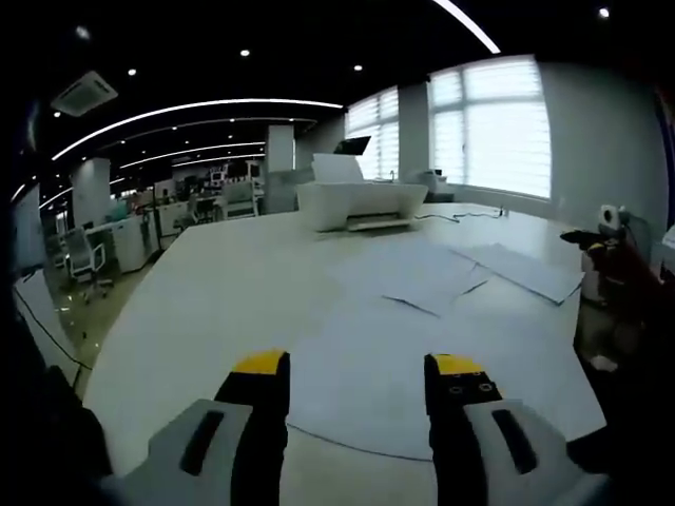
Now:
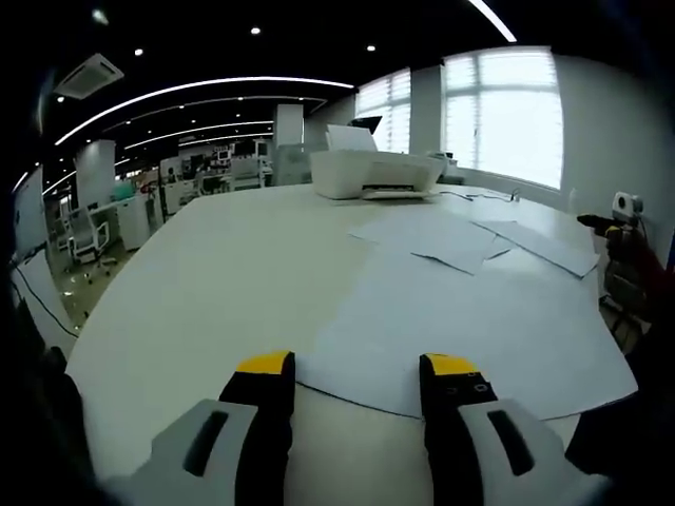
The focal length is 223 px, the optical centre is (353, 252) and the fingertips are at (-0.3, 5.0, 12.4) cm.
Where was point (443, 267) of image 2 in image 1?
[412, 309]
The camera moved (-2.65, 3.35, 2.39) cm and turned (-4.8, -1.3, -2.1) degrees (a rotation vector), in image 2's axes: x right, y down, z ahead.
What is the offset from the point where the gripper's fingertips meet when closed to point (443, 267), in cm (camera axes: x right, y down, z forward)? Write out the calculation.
In image 1: (412, 309)
Lens distortion: too large to triangulate
Estimated depth: about 24.8 cm
Right of the camera: about 10.6 cm
Down from the camera: about 1.8 cm
From the fingertips = (right, down, depth) - fingertips = (10.6, 1.8, 24.8) - (-0.3, 5.0, 12.4) = (10.9, -3.2, 12.4) cm
Between the fingers? no
